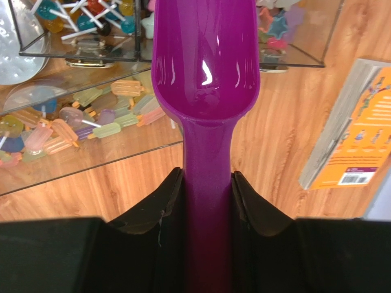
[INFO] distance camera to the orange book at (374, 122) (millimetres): 338
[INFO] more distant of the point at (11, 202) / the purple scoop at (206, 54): point at (11, 202)
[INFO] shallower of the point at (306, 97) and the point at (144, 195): point at (306, 97)
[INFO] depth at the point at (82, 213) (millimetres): 377
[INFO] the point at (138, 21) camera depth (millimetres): 230
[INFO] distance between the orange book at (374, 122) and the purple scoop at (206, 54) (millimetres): 325
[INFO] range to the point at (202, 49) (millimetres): 115
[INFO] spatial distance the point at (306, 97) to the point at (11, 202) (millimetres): 397
